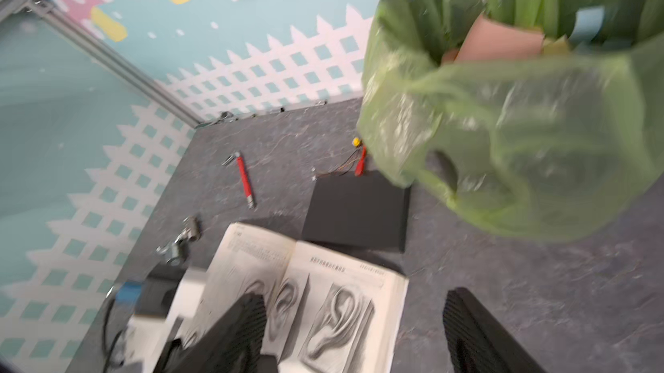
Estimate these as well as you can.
If the robot grabbed at the view's centre and missed the pink sticky note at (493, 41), on which side of the pink sticky note did that attempt land, right or left?
[a] left
[b] right
[a] left
For a person facing the camera, which one is on their right, the book or the pink sticky note?
[a] the pink sticky note
[b] the book
[b] the book
